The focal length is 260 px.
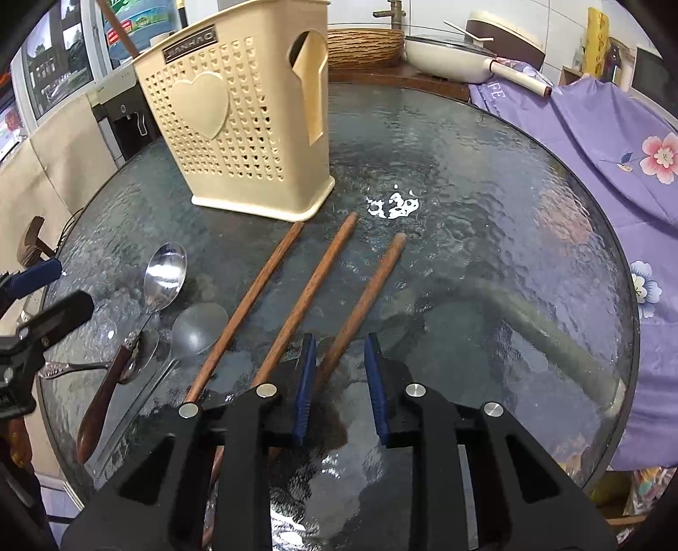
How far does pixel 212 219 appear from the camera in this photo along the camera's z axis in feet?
0.67

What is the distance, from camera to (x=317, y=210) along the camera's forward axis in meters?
0.20

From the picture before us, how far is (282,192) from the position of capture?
6.87 inches

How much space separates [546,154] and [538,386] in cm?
37.2

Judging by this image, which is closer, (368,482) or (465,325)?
(368,482)

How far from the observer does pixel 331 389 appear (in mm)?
120

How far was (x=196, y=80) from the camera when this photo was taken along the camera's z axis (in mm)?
110

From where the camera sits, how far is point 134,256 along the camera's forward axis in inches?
7.35

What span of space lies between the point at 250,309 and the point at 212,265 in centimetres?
5.5

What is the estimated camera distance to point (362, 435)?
0.343 ft

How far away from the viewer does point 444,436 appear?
0.177 feet

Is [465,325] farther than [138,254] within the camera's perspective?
No

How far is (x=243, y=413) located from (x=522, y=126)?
75.9 centimetres

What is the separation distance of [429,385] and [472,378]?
0.98 inches

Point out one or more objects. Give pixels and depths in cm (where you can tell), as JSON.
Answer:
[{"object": "round glass table", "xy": [487, 178]}, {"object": "utensil holder", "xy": [237, 123], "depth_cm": 13.5}, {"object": "purple floral cloth", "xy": [606, 140]}]

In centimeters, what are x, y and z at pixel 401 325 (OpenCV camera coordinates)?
(3.5, 2.8, 13.9)

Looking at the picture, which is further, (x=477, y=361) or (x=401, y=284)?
(x=401, y=284)

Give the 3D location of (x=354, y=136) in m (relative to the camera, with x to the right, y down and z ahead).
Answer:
(0.019, -0.167, 0.287)
